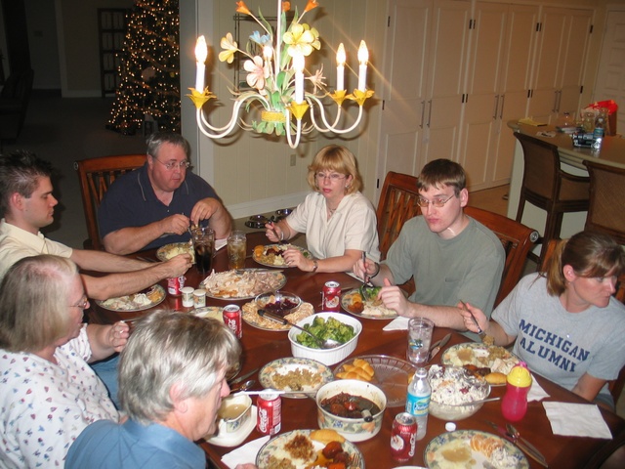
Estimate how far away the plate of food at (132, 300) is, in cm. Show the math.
Edge pixels: (103, 308), (165, 290)
Real span ≈ 25.0 cm
Span in the image = sqrt((165 - 103)^2 + (308 - 290)^2) = 65 px
Focal length ≈ 560 px
Distance = focal length * real span / span in the image = 560 * 25.0 / 65 = 215.4 cm
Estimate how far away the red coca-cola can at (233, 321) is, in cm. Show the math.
Edge pixels: (236, 305), (237, 338)
Real span ≈ 11.3 cm
Span in the image = sqrt((237 - 236)^2 + (338 - 305)^2) = 33 px
Distance = focal length * real span / span in the image = 560 * 11.3 / 33 = 191.8 cm
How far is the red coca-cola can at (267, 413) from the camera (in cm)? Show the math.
Edge pixels: (269, 390), (269, 435)
Real span ≈ 12.0 cm
Span in the image = 435 - 390 = 45 px
Distance = focal length * real span / span in the image = 560 * 12.0 / 45 = 149.3 cm
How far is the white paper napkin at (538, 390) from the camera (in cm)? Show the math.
Edge pixels: (533, 375), (533, 401)
Real span ≈ 7.7 cm
Span in the image = 401 - 375 = 26 px
Distance = focal length * real span / span in the image = 560 * 7.7 / 26 = 165.8 cm
